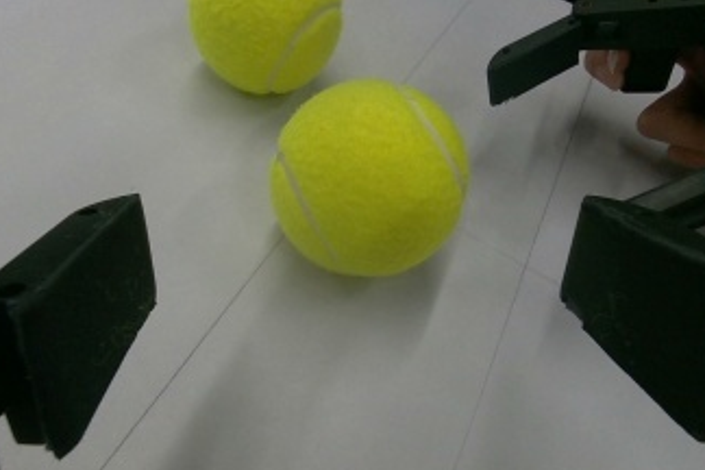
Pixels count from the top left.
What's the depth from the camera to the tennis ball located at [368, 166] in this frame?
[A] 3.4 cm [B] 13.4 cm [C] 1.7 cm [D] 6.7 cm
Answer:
[B]
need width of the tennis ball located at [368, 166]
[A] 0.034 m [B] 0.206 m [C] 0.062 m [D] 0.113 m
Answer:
[C]
